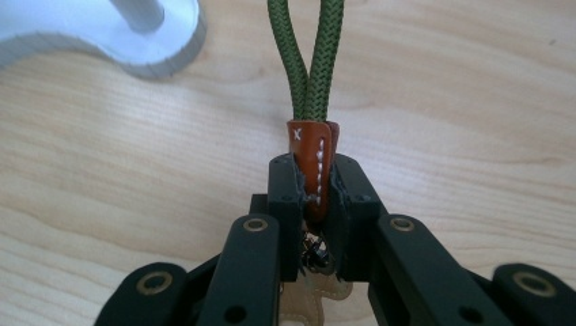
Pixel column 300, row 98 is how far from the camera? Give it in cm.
Maybe 9.4 cm.
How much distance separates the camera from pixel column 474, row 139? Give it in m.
0.168 m, roughly.
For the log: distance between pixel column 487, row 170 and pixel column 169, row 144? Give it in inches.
I'd say 7.0 in.
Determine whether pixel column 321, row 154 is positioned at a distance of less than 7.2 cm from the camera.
Nope.
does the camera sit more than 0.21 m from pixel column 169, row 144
Nope.
